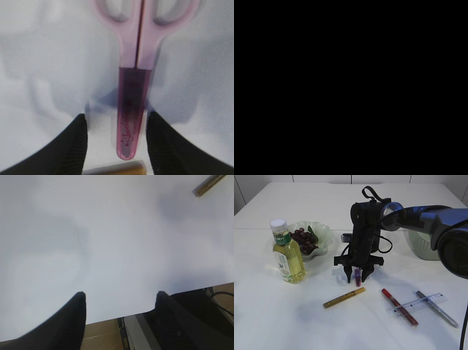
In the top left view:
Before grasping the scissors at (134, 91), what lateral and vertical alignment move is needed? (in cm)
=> 1.1 centimeters right; 2.3 centimeters up
